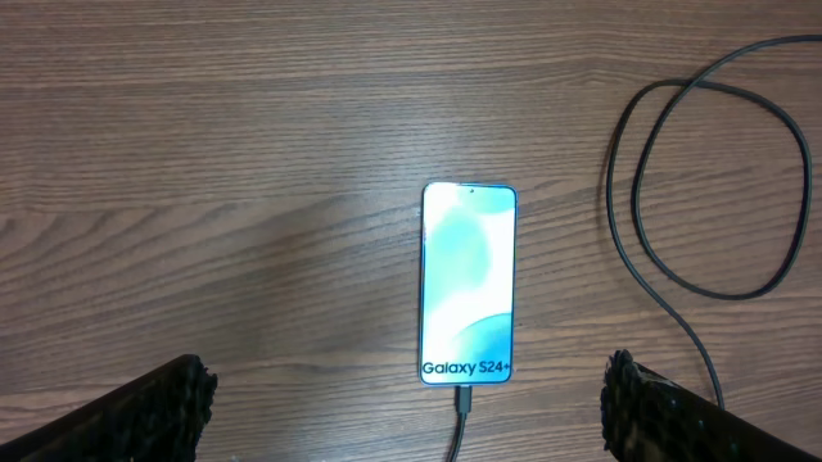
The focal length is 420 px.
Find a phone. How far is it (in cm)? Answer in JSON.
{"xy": [469, 211], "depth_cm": 32.9}
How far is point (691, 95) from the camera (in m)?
0.368
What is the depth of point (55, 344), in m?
0.293
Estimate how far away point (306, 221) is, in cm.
31.8
